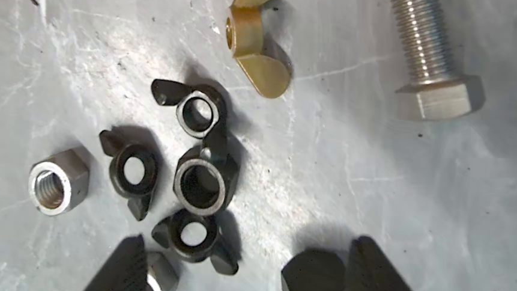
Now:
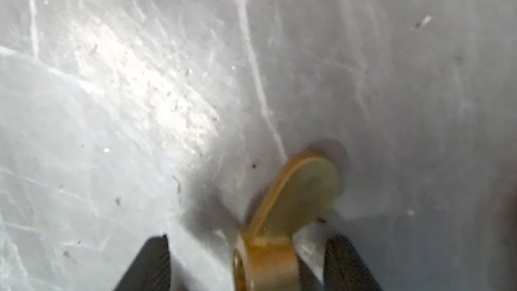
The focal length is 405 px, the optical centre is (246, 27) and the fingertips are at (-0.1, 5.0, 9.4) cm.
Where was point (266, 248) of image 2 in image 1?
[243, 9]
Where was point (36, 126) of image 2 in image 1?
out of view
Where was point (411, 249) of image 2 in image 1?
[328, 19]
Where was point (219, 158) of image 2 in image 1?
out of view
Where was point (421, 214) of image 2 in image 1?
out of view
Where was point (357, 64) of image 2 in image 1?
out of view
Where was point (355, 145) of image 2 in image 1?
out of view
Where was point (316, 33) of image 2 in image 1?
out of view
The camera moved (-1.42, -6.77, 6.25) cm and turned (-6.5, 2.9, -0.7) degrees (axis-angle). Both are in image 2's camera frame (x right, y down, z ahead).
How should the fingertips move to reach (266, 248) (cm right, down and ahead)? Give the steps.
Same point in image 1: (243, 9)
Lens distortion: small
Without the rotation = (243, 9) rotated by (6.5, -2.9, 0.7) degrees = (223, -38)
Disparity in y = -38 - 248 = -286 px
Pixels from centre = -38 - 27 = -65 px
Depth = (focal length * move down - pixels from centre * move ahead) / disparity = (405 * (-6.77) - (-65) * 6.25) / (-286) = (-2741.85 - (-406.25)) / (-286) = -2335.6 / (-286) = 8.2 cm
Right of the camera: about 0.4 cm
Down from the camera: about 4.2 cm
Offset = (right, down, depth) - fingertips = (0.4, 4.2, 8.2) - (-0.1, 5.0, 9.4) = (0.5, -0.8, -1.2) cm
Is that point where the fingertips would close? maybe
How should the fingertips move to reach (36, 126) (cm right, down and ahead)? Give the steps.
Same point in image 1: out of view, so can't triangulate
Estimated depth: about 11.2 cm
Right of the camera = (x - centre x) * depth / focal length = (36 - 246) * 11.2 / 405 = -5.8 cm
Down from the camera = (y - centre y) * depth / focal length = (126 - 27) * 11.2 / 405 = 2.7 cm
Offset = (right, down, depth) - fingertips = (-5.8, 2.7, 11.2) - (-0.1, 5.0, 9.4) = (-5.7, -2.3, 1.8) cm
Is that point where the fingertips would close? no
